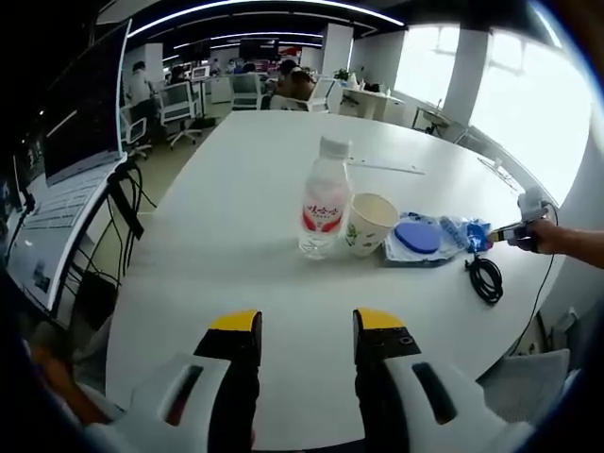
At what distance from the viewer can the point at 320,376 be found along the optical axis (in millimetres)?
174

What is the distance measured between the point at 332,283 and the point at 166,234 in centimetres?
29.0

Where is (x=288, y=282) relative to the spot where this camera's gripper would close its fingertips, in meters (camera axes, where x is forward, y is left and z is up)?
(0.133, 0.024, -0.027)

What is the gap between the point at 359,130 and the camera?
2.538ft

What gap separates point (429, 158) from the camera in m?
0.692

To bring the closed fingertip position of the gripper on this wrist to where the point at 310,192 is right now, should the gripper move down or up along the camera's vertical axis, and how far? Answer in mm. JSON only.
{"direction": "up", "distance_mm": 86}

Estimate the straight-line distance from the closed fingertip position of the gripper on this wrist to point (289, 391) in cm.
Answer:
13.4

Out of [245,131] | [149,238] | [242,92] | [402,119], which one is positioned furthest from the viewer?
[402,119]

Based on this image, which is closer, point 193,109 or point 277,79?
point 193,109

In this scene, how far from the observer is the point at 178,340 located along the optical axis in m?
0.175

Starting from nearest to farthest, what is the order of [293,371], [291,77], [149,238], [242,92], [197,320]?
[293,371] < [197,320] < [149,238] < [291,77] < [242,92]

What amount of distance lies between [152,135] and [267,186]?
295.3 centimetres

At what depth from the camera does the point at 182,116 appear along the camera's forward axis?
1928 mm

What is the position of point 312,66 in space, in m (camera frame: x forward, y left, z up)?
(4.413, -0.132, 4.566)

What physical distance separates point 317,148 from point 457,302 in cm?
53.4

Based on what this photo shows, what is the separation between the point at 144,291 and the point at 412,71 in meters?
4.814

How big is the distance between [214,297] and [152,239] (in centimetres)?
17.5

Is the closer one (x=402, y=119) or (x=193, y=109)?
(x=193, y=109)

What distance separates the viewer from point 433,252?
1.025 ft

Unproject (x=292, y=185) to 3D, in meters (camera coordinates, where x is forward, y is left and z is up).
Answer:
(0.418, 0.034, 0.084)

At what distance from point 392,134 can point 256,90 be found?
2108 millimetres

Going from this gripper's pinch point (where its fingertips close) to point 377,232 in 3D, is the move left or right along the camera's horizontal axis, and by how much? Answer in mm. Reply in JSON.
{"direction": "right", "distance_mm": 93}

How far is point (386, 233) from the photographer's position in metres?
0.254

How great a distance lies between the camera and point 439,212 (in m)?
0.415

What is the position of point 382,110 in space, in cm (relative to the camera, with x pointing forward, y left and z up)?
(284.7, -127.9, 195.7)

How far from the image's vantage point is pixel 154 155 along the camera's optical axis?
6.765 feet

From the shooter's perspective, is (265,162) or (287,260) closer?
(287,260)
